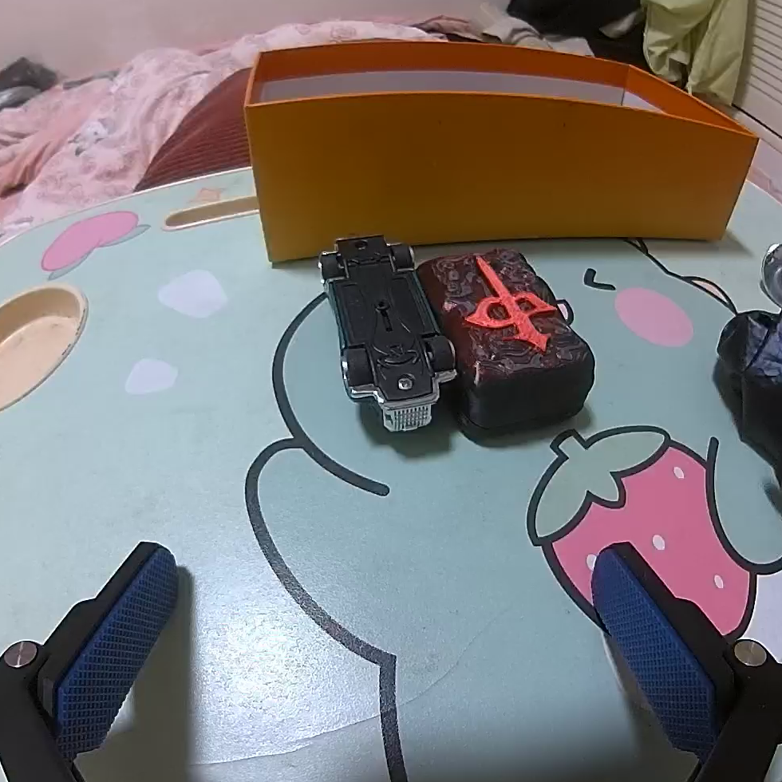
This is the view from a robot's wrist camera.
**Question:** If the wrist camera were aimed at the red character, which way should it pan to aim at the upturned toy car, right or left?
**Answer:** left

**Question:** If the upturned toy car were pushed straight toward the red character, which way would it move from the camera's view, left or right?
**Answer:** right

